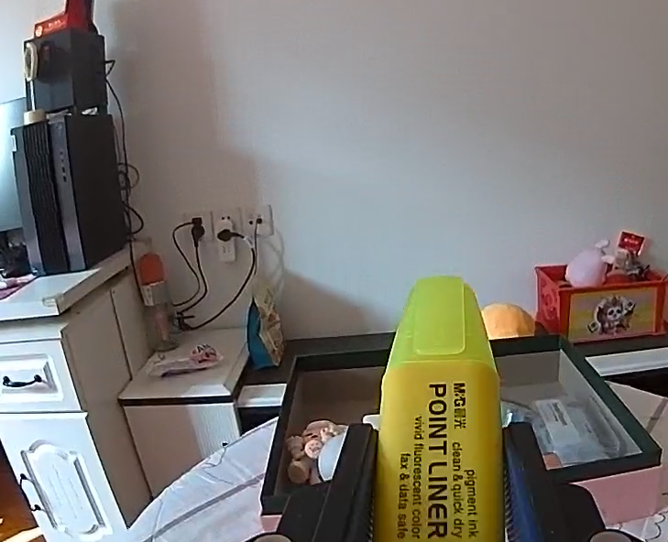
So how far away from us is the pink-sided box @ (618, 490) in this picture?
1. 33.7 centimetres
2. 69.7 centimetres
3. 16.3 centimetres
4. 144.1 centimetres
1
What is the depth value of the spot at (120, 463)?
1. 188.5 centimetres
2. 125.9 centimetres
2
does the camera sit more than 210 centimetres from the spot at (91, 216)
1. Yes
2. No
2
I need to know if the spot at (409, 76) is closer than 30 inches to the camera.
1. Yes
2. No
2
